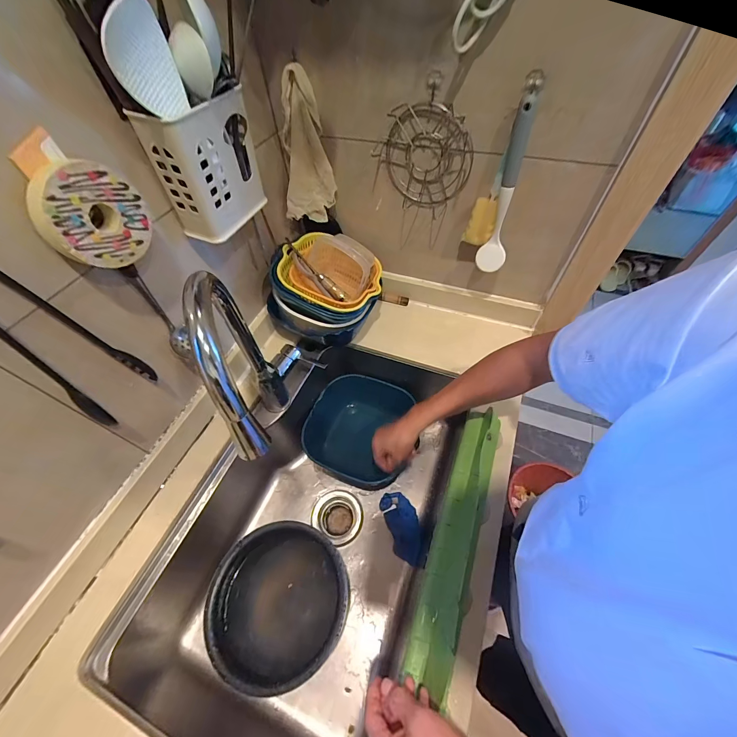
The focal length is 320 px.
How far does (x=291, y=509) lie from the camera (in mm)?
741

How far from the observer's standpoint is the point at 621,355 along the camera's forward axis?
29.6cm

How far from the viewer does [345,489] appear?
75.7 centimetres

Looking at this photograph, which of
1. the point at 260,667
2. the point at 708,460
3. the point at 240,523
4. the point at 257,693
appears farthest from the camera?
the point at 240,523

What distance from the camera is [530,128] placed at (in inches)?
18.33

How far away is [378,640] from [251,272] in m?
0.760

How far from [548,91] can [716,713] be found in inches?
24.31

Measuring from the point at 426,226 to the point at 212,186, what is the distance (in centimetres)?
42.8

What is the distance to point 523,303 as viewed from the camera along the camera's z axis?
0.699 meters

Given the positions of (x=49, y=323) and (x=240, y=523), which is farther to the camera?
(x=240, y=523)

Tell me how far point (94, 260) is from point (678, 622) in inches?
23.49

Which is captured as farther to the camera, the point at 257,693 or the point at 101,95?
the point at 257,693

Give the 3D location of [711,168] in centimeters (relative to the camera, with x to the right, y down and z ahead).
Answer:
(201.4, -117.6, 187.1)

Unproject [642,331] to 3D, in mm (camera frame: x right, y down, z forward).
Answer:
(238, -33, 278)

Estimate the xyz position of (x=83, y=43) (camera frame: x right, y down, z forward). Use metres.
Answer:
(-0.289, -0.330, 0.324)

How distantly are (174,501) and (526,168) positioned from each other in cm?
81.3

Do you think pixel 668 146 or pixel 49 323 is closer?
pixel 49 323

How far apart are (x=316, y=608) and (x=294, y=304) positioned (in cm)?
57.6

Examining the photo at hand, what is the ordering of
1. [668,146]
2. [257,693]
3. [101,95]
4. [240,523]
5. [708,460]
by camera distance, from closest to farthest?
[708,460], [101,95], [668,146], [257,693], [240,523]

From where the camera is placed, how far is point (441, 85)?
19.04 inches

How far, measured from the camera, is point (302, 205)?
0.665m

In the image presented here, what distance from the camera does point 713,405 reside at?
8.64 inches

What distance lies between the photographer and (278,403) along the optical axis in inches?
26.50
